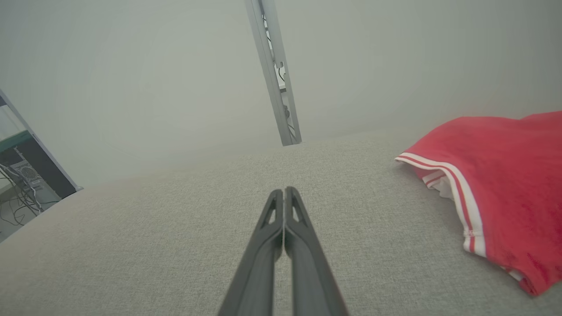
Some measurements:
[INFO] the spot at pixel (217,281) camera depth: 203 millimetres
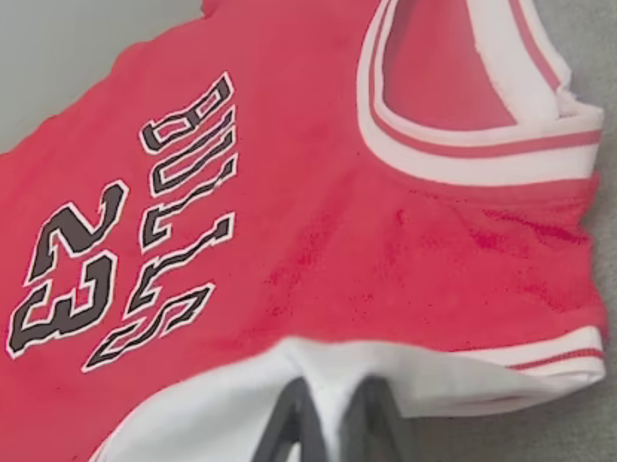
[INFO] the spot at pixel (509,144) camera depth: 224 millimetres
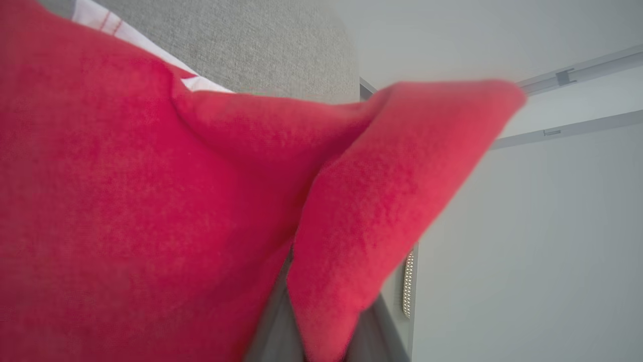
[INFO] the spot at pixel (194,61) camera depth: 152 millimetres
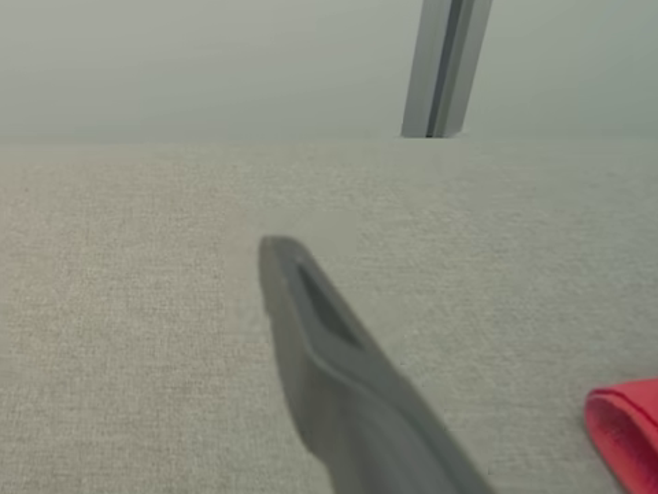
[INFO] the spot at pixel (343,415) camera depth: 81 millimetres
